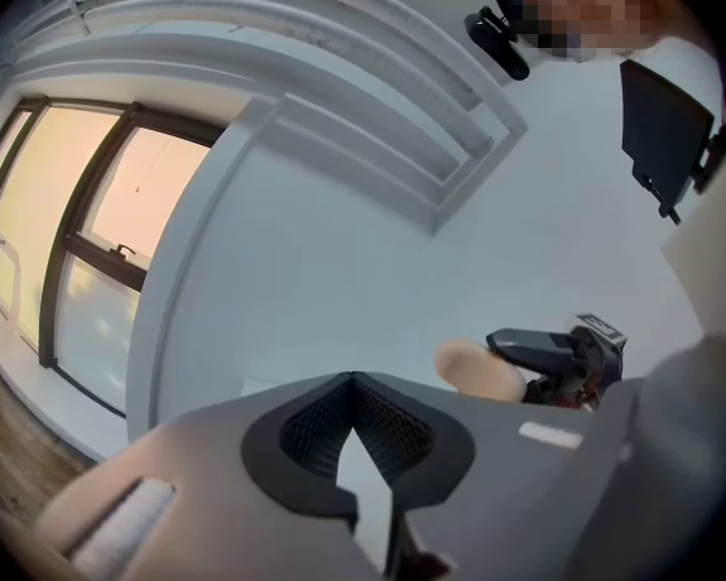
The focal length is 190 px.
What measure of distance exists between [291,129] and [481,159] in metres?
0.891

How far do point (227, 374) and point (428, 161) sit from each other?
1.348 metres

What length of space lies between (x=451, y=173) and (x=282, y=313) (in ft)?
3.652

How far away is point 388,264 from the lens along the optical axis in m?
0.809

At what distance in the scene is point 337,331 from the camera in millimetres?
719

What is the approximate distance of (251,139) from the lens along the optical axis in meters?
0.542

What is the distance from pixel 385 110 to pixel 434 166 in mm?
398

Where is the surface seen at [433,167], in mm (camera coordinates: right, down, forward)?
(398, -681, 914)

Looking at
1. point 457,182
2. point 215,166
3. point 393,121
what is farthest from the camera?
point 457,182

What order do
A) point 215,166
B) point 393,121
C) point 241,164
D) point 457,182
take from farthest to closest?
point 457,182 → point 393,121 → point 241,164 → point 215,166

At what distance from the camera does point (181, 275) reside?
0.481 m

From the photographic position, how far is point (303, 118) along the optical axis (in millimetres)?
634

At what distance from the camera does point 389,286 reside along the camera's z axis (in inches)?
31.95

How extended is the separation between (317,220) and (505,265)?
0.681m

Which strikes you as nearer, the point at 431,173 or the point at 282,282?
the point at 282,282

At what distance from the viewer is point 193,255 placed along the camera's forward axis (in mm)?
506

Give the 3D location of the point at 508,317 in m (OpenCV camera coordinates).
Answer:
(0.434, 0.084, 0.494)

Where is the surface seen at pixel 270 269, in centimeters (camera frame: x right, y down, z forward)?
(-31.8, -7.1, 61.6)

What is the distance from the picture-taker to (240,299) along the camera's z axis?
0.576 m

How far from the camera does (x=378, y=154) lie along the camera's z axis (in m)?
0.787

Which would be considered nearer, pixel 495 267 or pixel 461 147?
pixel 495 267

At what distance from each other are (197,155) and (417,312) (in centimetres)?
134.9

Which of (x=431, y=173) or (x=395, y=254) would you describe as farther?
(x=431, y=173)
